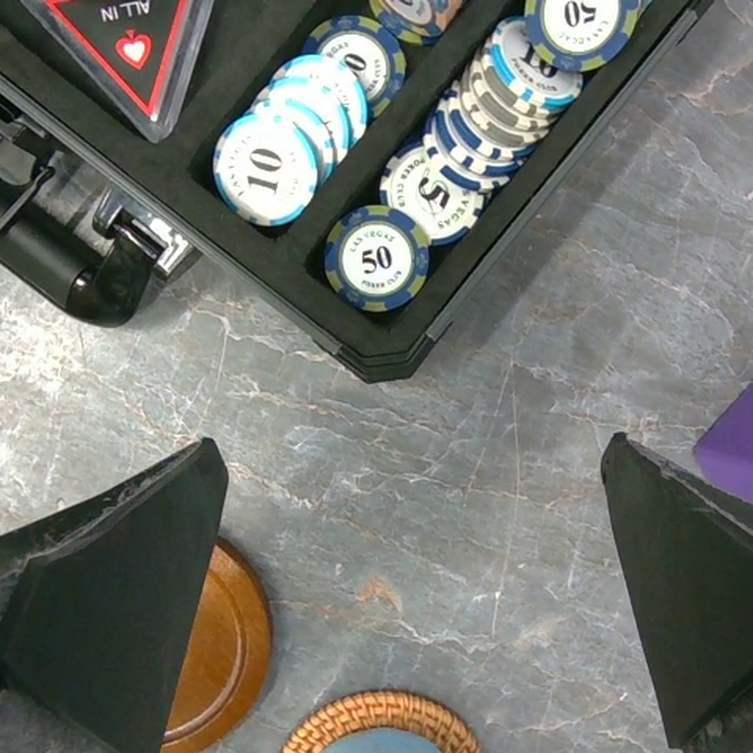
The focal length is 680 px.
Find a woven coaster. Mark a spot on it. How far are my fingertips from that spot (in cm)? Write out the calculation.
Where the fingertips would meet: pixel (413, 455), depth ~ 15.0 cm
Woven coaster: pixel (392, 709), depth ~ 30.4 cm
Ahead = object depth - fingertip depth = 30.4 - 15.0 = 15.4 cm
Right of the fingertips ~ -1.1 cm
Down from the fingertips ~ 13.2 cm
Total distance = sqrt(ahead**2 + right**2 + down**2) = sqrt(15.4**2 + (-1.1)**2 + 13.2**2) = 20.3 cm
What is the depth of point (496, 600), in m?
0.310
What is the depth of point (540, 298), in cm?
30.4
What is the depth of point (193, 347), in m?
0.292
